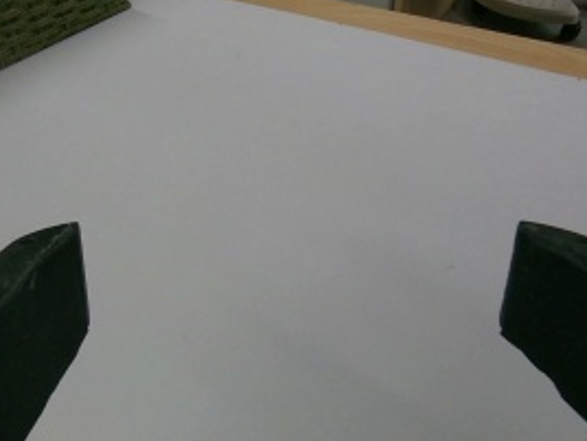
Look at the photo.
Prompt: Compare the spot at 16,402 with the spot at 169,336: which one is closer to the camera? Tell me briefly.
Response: The spot at 16,402, I think.

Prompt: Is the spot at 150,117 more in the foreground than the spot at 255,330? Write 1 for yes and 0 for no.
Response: 0

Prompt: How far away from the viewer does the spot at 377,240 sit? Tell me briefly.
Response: About 258 mm.

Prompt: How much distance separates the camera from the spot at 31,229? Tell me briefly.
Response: Depth: 265 mm.

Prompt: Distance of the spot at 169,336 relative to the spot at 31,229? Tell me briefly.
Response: 118 mm

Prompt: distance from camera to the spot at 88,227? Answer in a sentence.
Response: I'd say 266 mm.

